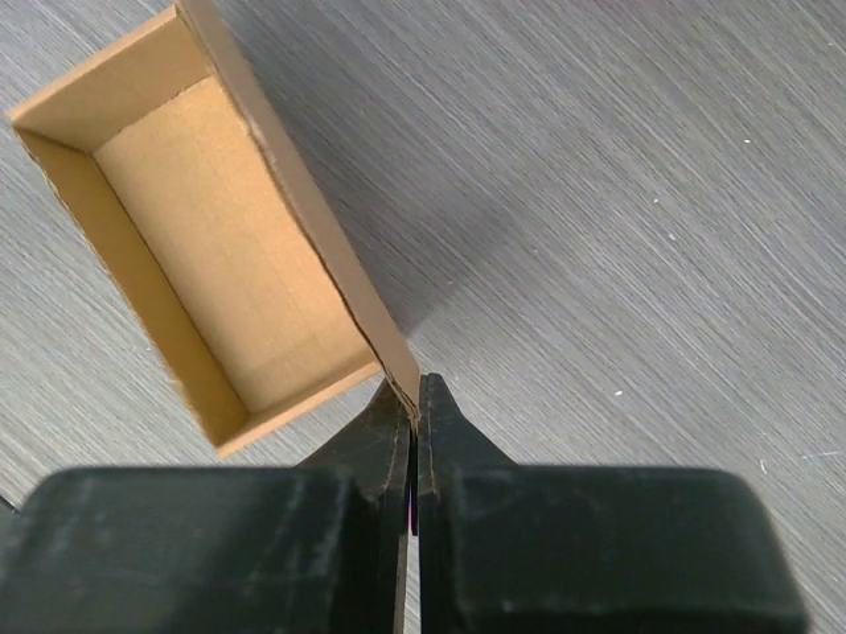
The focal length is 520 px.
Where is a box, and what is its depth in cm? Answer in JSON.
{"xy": [160, 141], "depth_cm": 27.1}
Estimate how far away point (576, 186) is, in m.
0.277
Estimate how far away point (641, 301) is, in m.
0.284
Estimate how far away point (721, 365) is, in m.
0.288
